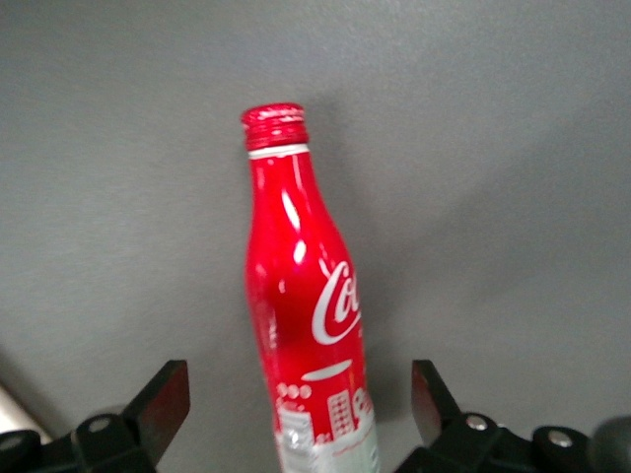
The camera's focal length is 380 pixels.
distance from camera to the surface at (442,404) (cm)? The depth is 10.6 cm.
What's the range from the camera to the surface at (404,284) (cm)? 21.1 cm or so.
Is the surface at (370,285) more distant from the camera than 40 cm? no
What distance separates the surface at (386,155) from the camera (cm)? 19.9 cm.
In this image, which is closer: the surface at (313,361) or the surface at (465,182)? Looks like the surface at (313,361).
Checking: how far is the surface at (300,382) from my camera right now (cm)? Close to 16.1 cm.
